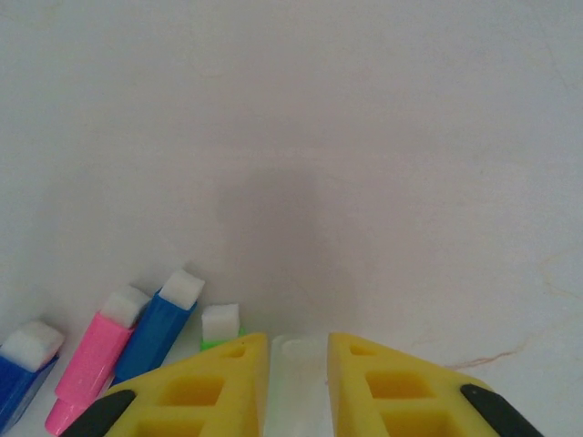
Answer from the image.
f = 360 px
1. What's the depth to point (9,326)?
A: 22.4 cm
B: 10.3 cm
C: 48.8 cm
B
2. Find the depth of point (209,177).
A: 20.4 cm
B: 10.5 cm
B
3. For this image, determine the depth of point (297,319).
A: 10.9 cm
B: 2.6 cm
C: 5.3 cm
A
